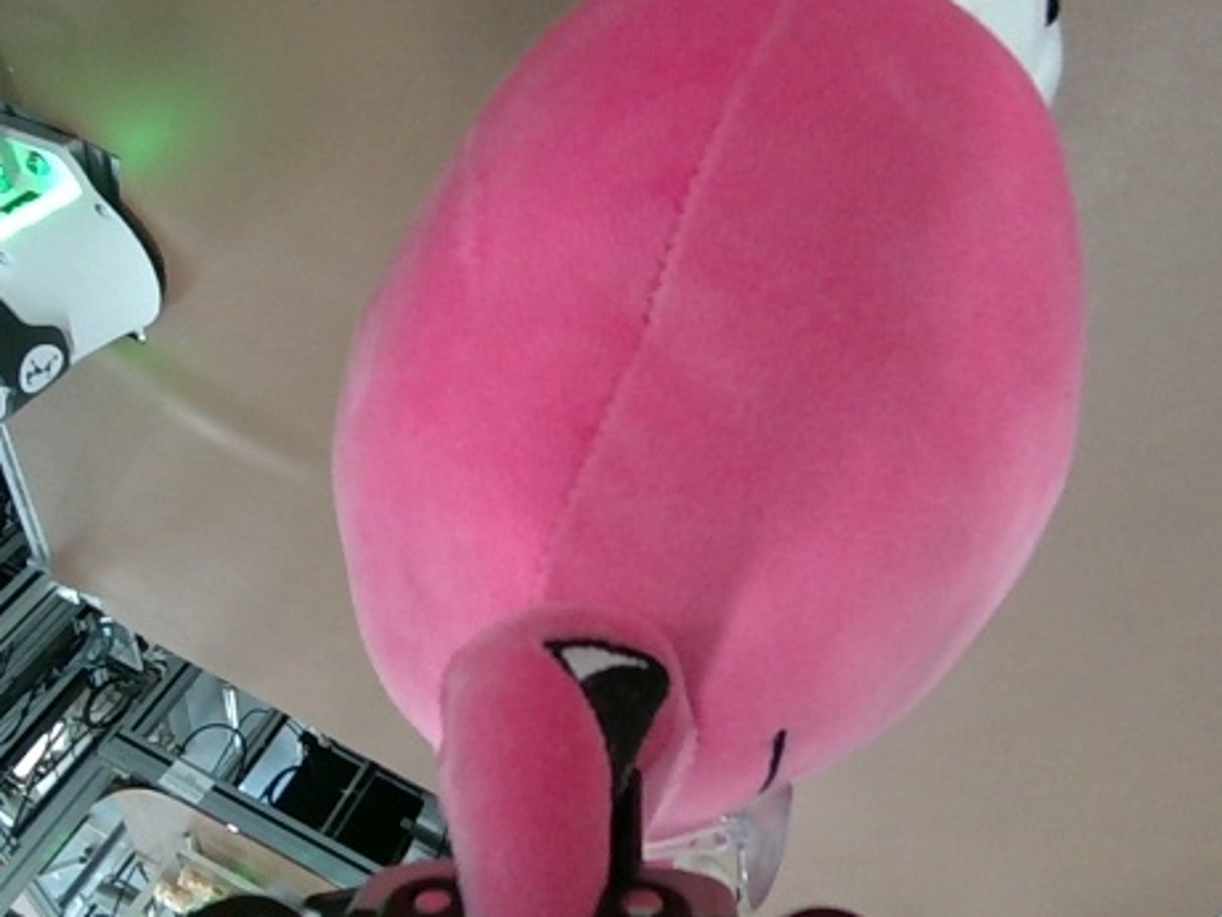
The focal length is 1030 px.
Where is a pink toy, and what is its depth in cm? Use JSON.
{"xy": [706, 425], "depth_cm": 15.6}
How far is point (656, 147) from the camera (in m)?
0.165
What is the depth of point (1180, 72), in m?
0.401
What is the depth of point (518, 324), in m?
0.161
